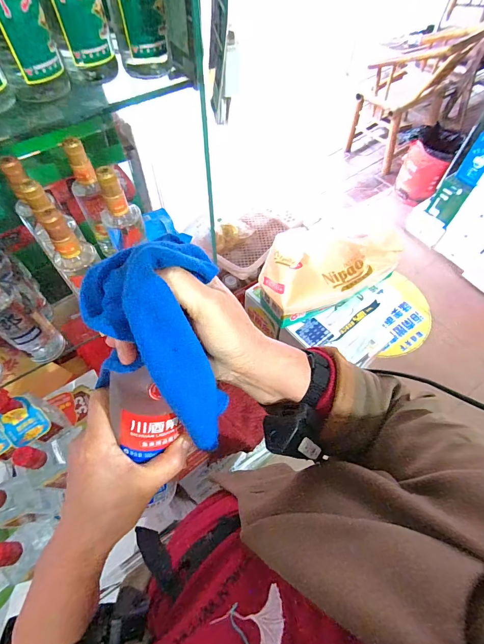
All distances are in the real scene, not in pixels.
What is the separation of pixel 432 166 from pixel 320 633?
2.079 m

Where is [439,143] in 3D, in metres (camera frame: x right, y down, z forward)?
(1.085, -0.979, 1.818)

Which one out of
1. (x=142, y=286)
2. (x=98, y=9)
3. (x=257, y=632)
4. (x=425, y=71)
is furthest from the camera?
(x=425, y=71)

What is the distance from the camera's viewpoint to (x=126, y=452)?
27.7 centimetres

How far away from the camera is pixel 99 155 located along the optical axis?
2.175 ft

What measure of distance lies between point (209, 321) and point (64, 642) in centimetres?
25.0

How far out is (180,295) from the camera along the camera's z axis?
0.222m

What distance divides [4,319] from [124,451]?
38.3 cm

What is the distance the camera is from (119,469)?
10.58 inches

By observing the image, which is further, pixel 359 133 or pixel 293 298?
pixel 359 133

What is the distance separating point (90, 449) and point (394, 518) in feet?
0.759

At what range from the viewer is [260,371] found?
0.271 meters

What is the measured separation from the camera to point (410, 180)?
74.04 inches

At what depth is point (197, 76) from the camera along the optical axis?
16.62 inches

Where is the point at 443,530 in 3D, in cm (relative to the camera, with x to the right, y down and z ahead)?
(11.9, 12.3, 19.6)

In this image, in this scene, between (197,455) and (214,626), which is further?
(197,455)

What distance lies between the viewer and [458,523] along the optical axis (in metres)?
0.192

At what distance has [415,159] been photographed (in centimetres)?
181.6

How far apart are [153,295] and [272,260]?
0.453 m

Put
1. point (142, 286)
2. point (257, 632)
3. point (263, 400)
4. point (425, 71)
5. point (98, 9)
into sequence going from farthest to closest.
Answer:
point (425, 71) → point (98, 9) → point (263, 400) → point (257, 632) → point (142, 286)

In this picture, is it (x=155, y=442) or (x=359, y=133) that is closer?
(x=155, y=442)

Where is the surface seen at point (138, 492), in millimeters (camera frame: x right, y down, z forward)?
(-84, 137, 268)

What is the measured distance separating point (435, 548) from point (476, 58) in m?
2.646
